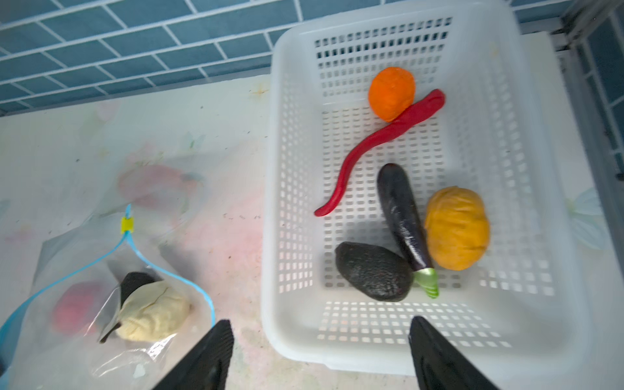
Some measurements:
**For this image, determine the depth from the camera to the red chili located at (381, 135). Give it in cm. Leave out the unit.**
31.0

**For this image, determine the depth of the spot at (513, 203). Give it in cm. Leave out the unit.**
21.8

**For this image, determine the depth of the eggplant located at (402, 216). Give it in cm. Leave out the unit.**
25.3

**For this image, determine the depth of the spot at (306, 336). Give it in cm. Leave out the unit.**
20.2

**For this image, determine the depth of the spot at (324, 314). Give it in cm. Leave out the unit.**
24.8

